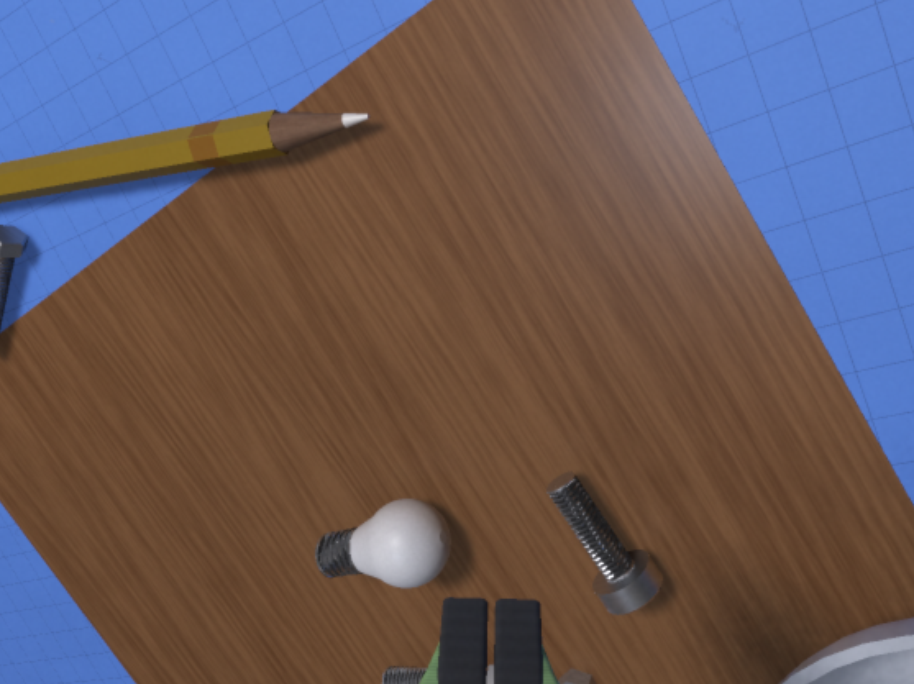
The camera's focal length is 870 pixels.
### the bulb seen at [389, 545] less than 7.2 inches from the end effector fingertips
yes

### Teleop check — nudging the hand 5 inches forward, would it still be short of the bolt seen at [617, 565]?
no

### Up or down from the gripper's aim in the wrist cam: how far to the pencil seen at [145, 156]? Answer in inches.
up by 0.8 inches

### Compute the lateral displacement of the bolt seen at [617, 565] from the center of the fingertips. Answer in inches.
right by 1.1 inches

